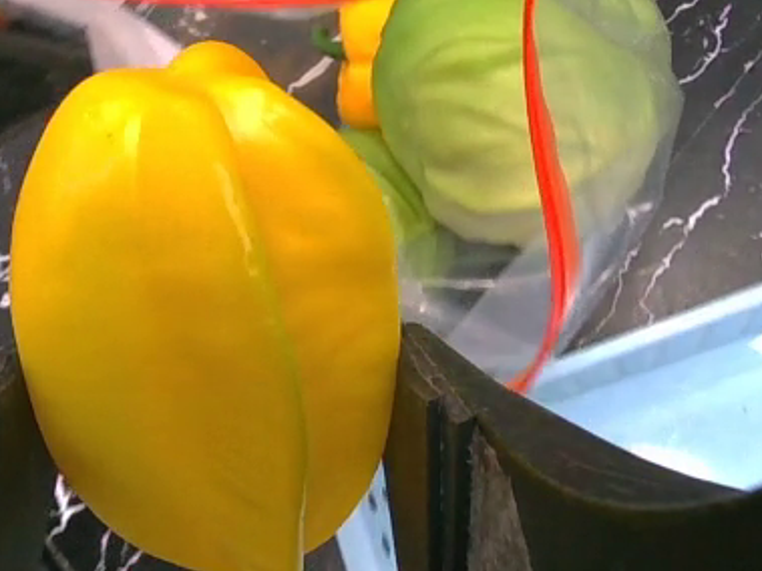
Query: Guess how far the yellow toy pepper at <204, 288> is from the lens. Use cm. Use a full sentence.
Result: The range from the camera to the yellow toy pepper at <204, 288> is 10.4 cm.
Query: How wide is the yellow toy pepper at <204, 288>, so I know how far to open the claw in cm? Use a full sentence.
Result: To grasp the yellow toy pepper at <204, 288>, the gripper must open about 5.7 cm.
